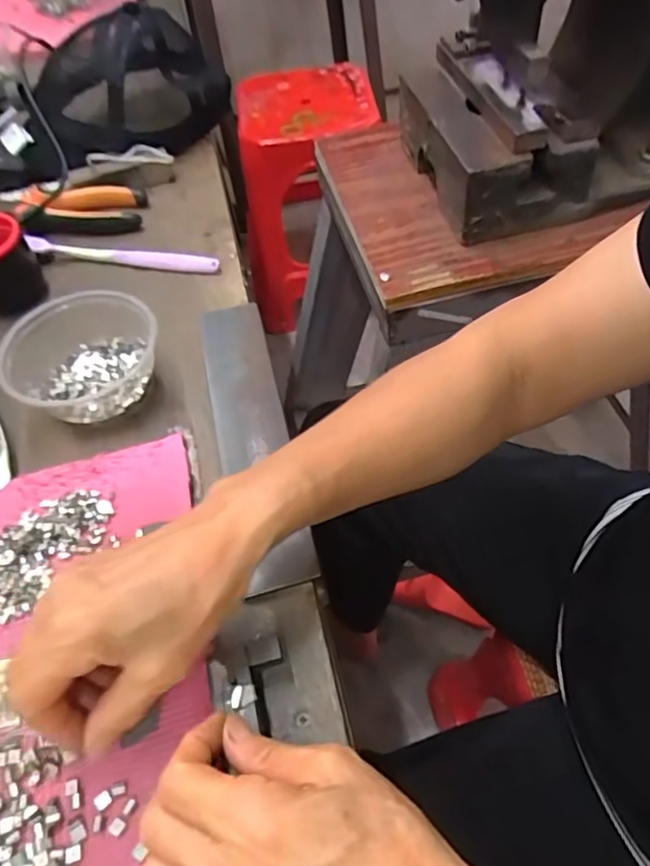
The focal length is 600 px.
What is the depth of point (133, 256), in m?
0.532
